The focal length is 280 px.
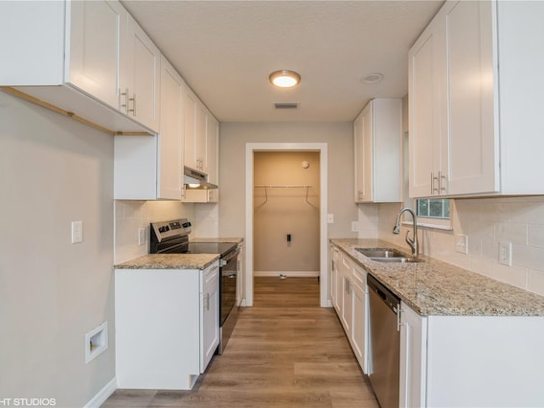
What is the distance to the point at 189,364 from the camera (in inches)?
77.7

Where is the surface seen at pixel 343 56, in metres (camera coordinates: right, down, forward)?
(0.53, -1.08, 2.01)

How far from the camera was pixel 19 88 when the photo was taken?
1225 millimetres

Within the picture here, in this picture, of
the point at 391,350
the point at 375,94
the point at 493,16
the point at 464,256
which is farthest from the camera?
the point at 375,94

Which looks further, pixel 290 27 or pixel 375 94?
pixel 375 94

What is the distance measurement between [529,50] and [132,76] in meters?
1.96

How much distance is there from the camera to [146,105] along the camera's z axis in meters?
1.82

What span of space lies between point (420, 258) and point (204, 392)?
1.94 metres

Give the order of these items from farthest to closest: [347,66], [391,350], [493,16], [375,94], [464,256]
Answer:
[375,94]
[347,66]
[464,256]
[391,350]
[493,16]

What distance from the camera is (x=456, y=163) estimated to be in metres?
1.35

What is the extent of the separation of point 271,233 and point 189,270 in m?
3.40

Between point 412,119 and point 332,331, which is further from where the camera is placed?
point 332,331

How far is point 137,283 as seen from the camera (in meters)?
2.00

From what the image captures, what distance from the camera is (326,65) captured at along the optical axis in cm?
215

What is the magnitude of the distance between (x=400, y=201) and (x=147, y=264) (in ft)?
7.86

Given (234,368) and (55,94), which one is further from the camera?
(234,368)

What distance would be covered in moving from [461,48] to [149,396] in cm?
280

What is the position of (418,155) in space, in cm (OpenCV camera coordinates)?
(95, -32, 176)

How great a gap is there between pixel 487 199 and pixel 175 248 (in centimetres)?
253

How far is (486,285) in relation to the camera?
54.7 inches

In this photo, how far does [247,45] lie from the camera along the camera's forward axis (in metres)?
1.90

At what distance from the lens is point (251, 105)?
3.05m

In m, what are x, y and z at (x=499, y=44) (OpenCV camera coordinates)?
(0.94, -0.66, 1.10)
